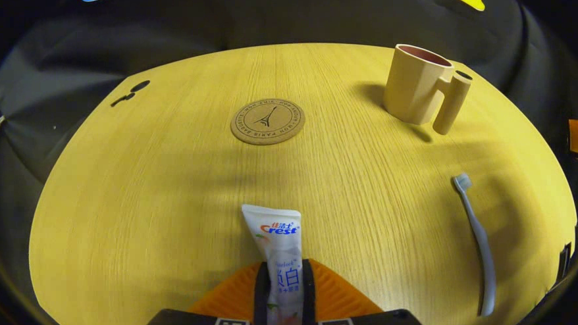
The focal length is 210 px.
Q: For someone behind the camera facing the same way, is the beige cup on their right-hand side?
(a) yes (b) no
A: (a)
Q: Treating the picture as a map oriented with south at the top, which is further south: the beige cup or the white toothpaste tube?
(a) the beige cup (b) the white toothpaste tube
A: (a)
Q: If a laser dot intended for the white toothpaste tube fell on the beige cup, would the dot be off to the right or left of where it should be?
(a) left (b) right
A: (b)
